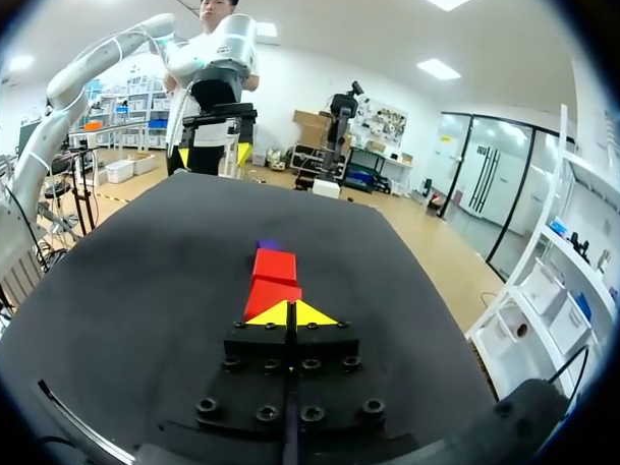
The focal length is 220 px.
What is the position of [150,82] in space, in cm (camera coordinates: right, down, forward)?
(-330.5, -311.8, 270.8)

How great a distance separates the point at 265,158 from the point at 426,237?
120.53 inches

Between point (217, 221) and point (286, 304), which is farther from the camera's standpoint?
point (217, 221)

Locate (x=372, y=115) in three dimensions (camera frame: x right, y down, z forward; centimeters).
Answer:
(125.8, -230.7, 369.7)

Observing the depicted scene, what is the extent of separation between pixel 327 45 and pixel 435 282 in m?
4.139

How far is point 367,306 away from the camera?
11.69 inches

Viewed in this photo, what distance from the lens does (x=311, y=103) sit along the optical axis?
139.30 inches

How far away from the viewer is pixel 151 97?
2.864m

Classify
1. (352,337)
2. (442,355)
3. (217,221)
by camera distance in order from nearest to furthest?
(352,337), (442,355), (217,221)

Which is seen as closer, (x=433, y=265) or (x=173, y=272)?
(x=173, y=272)

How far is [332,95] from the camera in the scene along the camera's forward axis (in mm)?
3481

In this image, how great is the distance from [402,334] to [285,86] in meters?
4.265

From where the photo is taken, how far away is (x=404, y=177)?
4.352 meters

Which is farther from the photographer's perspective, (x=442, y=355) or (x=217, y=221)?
(x=217, y=221)

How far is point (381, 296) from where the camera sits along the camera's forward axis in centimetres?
32.4

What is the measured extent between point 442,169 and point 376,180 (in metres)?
1.579

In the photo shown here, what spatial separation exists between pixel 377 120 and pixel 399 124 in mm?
513

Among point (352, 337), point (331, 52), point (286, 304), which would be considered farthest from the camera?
point (331, 52)

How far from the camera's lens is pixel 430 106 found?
354.0 centimetres

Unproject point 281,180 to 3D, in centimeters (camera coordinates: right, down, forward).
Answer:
(-44.7, -82.0, 331.6)

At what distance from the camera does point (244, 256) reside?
0.332 meters

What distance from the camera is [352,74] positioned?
129.19 inches

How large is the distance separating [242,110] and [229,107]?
2.5 centimetres
